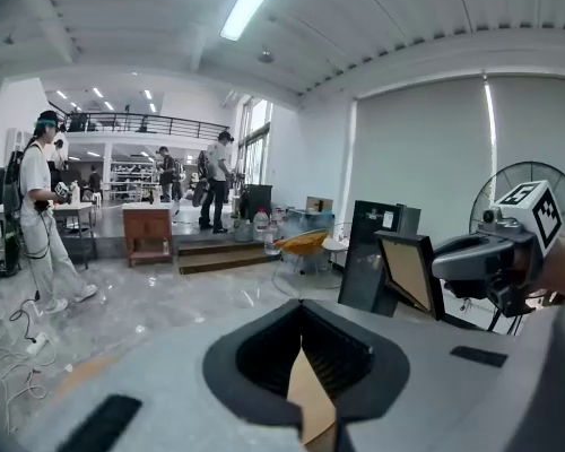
Is the gap between the camera and the point at 220,312 smaller than 2.1 m?
Answer: yes
what is distance of the point at 326,122 to the camera
[metres] Round it.
Answer: 2.4
depth of the point at 353,104
[metres] Round it.
Answer: 2.1
Has the point at 351,217 got more than 3 m of space between it and the camera?
Answer: no
I want to know how far the point at 411,161 is from the camera. [metres] Round it.
Answer: 1.6
How far away does the point at 336,185 sit from the point where this was shot, in metres? Round it.
Answer: 2.3
Depth estimate for the point at 261,215, please. [metres] Round it.
Answer: 2.8
